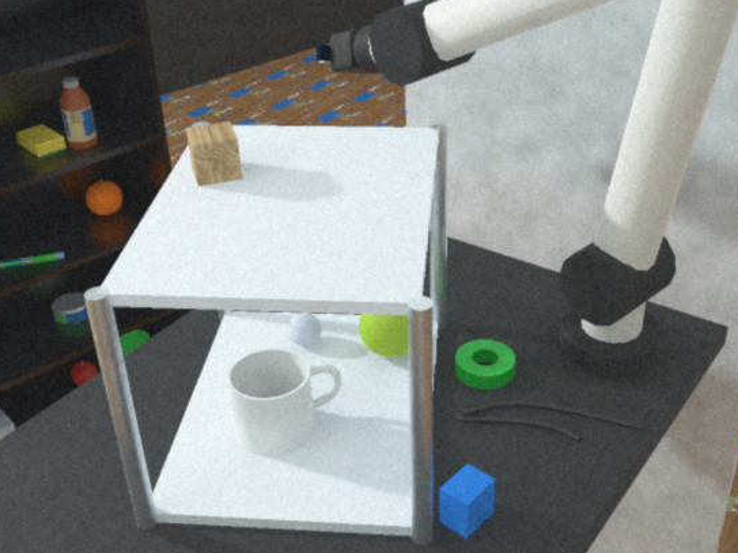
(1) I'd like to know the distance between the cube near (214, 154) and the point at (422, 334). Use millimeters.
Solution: 314 mm
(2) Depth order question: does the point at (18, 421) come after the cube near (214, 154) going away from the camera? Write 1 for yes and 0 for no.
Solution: 1
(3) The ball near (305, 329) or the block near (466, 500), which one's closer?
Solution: the block
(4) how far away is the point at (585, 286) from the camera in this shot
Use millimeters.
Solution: 1093 mm
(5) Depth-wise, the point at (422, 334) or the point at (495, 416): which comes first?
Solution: the point at (422, 334)
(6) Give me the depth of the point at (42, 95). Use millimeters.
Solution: 2049 mm
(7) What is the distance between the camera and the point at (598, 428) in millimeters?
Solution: 1055 mm
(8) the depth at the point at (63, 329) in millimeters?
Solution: 2182 mm
